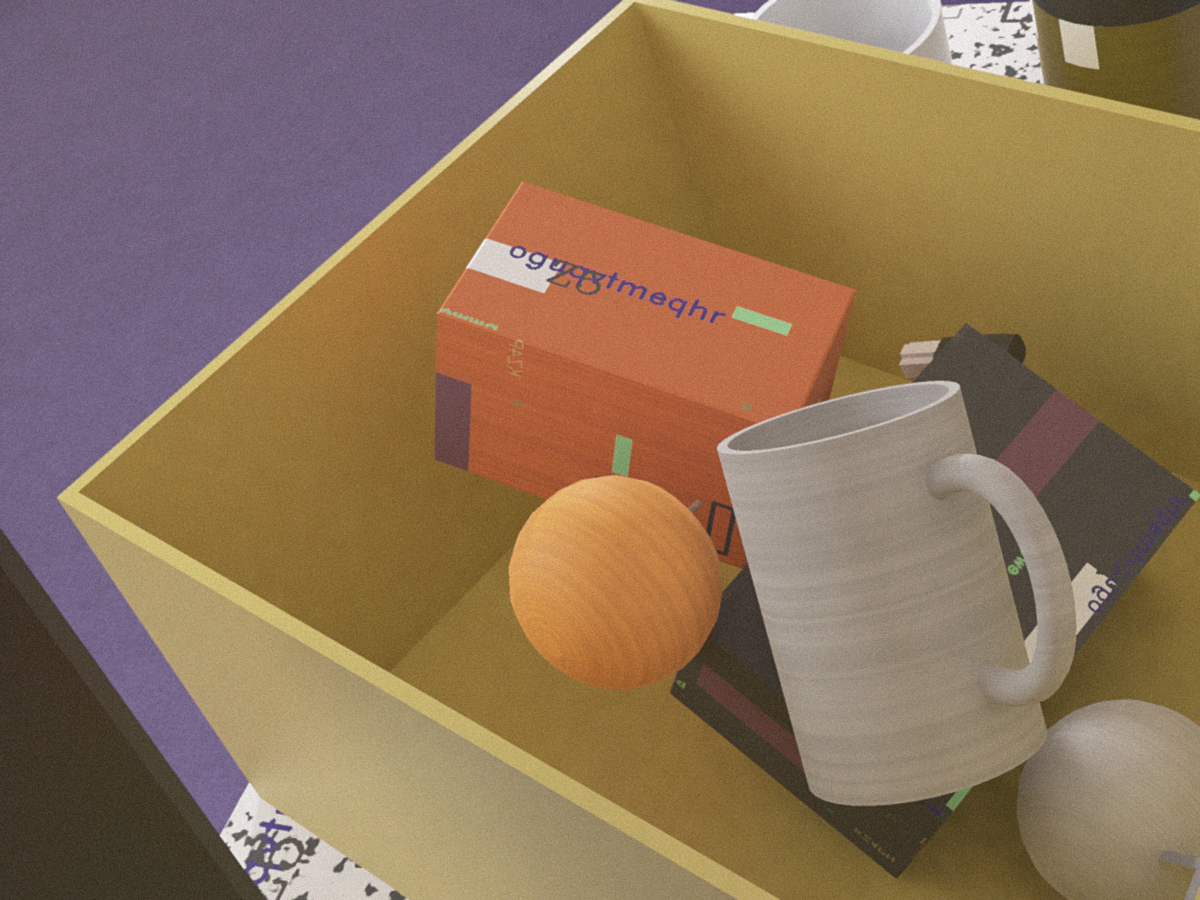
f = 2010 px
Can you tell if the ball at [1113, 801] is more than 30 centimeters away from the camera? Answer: Yes.
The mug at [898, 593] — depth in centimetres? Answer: ~54.3 centimeters.
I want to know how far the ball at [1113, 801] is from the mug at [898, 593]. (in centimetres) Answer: ~10.5 centimeters.
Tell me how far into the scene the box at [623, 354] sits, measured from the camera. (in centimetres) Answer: ~64.2 centimeters.
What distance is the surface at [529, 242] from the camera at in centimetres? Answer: ~67.2 centimeters.
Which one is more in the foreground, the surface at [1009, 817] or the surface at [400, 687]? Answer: The surface at [400, 687].
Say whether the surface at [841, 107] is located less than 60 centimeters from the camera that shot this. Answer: No.
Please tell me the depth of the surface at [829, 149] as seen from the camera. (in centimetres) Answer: ~75.9 centimeters.
